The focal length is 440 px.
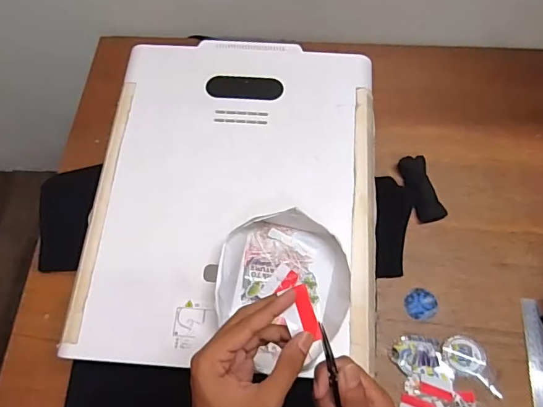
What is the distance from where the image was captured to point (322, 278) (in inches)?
22.73

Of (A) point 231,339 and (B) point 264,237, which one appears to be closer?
(A) point 231,339

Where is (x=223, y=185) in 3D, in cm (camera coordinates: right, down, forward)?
(-7.0, -2.6, 63.8)

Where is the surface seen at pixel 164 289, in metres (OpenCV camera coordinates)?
(-0.143, 0.114, 0.585)

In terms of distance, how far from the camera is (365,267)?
593 millimetres

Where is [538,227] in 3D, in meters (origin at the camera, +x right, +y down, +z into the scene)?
(0.477, 0.042, 0.781)

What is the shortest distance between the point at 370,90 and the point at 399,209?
0.719 feet

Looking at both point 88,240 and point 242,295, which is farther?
point 88,240

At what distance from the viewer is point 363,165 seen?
0.65 meters

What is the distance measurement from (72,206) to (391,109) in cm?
65.1

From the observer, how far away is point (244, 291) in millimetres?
564

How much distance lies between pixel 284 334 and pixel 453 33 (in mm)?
902

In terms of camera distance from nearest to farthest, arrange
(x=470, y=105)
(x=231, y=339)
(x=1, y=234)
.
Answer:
(x=231, y=339) < (x=470, y=105) < (x=1, y=234)

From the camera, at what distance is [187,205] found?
0.63 meters

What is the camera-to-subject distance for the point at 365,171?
0.65m

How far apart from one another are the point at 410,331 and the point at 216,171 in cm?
40.9

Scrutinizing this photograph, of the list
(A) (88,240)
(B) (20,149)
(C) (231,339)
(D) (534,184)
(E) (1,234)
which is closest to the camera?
(C) (231,339)

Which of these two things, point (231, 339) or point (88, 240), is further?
point (88, 240)

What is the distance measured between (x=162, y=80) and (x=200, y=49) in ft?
0.28

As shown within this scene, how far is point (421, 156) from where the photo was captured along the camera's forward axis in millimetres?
813

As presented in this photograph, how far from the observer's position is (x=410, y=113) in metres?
0.90

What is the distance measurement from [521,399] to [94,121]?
0.90 m

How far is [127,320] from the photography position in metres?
0.57
